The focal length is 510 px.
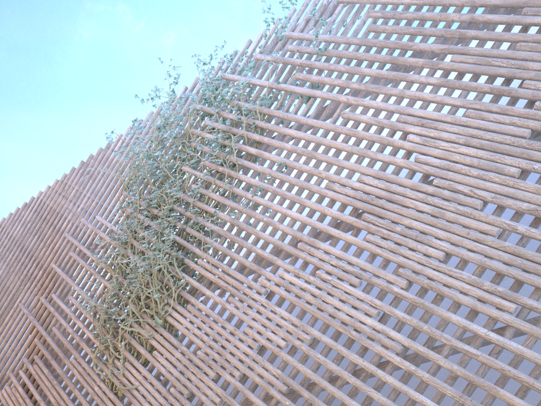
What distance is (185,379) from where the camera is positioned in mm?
2454

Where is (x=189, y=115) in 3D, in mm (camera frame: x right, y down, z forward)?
(-501, -497, 3577)

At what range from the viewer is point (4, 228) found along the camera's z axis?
4886 millimetres

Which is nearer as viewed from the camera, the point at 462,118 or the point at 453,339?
the point at 453,339

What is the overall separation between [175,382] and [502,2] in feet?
7.33

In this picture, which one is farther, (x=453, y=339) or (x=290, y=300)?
(x=290, y=300)

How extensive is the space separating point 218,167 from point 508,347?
79.5 inches

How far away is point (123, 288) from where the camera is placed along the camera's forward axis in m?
3.08

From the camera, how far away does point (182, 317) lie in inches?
107

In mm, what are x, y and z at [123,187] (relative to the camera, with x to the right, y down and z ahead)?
(-1012, -88, 3801)

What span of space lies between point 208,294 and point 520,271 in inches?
59.4

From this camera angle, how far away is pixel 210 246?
8.91 ft

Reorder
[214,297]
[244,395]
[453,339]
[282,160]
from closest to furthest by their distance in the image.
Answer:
[453,339]
[244,395]
[214,297]
[282,160]

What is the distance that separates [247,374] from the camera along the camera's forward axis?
7.36 ft

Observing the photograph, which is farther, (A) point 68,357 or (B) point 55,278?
(B) point 55,278

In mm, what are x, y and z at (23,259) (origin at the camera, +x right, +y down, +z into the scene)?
(-2024, 451, 4326)

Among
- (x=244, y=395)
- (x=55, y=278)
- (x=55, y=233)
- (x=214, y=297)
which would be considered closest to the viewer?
(x=244, y=395)

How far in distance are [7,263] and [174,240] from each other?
217cm

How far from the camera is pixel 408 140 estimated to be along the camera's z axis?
8.13 ft

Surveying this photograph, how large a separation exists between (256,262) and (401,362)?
3.56 feet

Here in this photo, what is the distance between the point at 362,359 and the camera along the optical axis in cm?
195

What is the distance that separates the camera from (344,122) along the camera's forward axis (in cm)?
289

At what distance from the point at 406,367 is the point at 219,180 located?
171 centimetres
